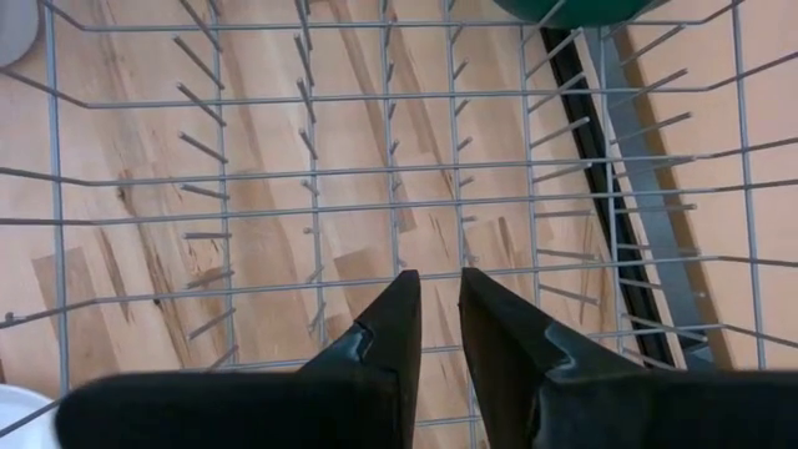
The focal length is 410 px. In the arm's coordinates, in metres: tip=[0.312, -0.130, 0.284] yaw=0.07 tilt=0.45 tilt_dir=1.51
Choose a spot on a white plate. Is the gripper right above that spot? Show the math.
White plate: pixel (20, 400)
Spot straight below the gripper: (389, 270)
Error right in the picture ~ -0.326 m
Error up in the picture ~ -0.116 m
Picture right, in the arm's axes = (cos(yaw), sin(yaw)) = (cos(0.07), sin(0.07)) = (0.998, 0.070)
Picture up, in the arm's axes = (-sin(yaw), cos(yaw)) = (-0.070, 0.998)
Move = error right * picture right + error up * picture up = -0.326 * (0.998, 0.070) + (-0.116) * (-0.070, 0.998) = (-0.317, -0.139) m
Target = tip + move = (0.312, -0.130) + (-0.317, -0.139) = (-0.005, -0.269) m
Length of the move = sqrt((-0.317)**2 + (-0.139)**2) = 0.346 m
Lined up (within 0.02 m)? 0.346 >= 0.02, so no
